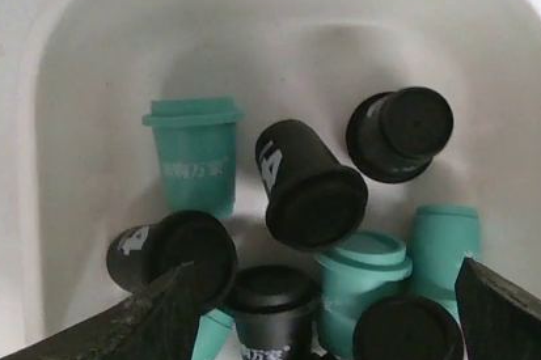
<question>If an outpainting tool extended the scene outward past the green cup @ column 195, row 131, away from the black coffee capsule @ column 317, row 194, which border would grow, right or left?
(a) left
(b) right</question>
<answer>a</answer>
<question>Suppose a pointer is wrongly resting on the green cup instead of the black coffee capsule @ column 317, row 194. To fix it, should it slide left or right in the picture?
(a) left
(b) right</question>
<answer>b</answer>
